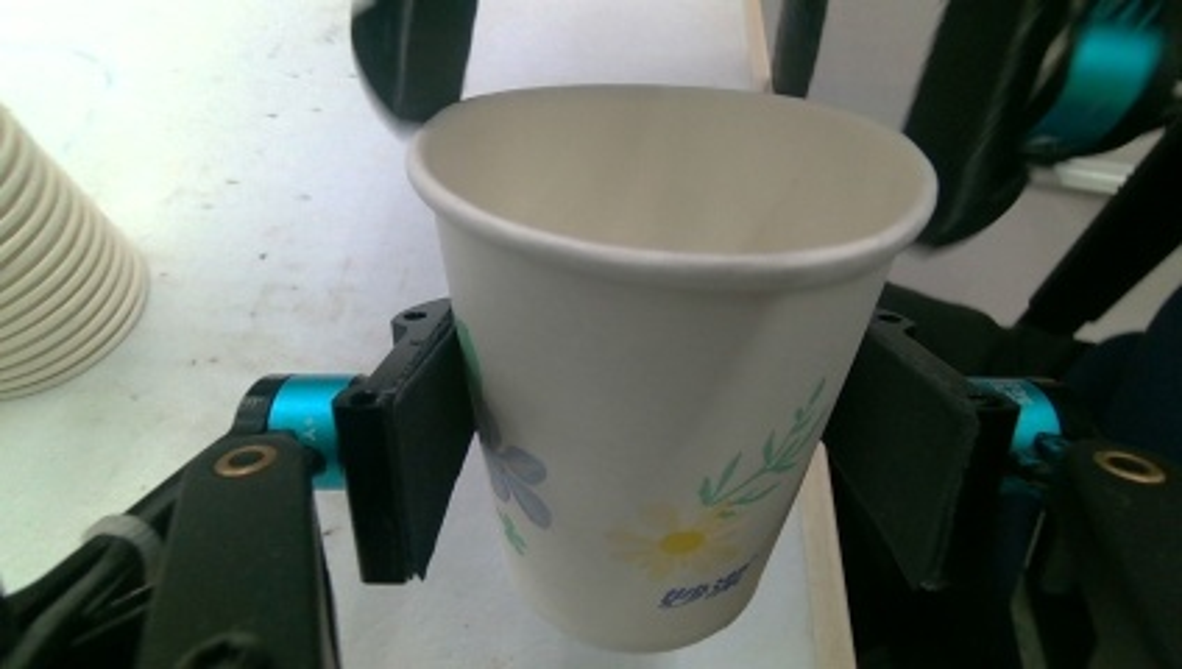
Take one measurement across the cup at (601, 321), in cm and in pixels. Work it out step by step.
Physical span ≈ 5.4 cm
Edge pixels: (441, 247), (822, 425)
Span in pixels = sqrt((822 - 441)^2 + (425 - 247)^2) = 421 px
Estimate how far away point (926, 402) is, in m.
0.079
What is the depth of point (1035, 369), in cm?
33.6
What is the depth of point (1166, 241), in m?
0.378
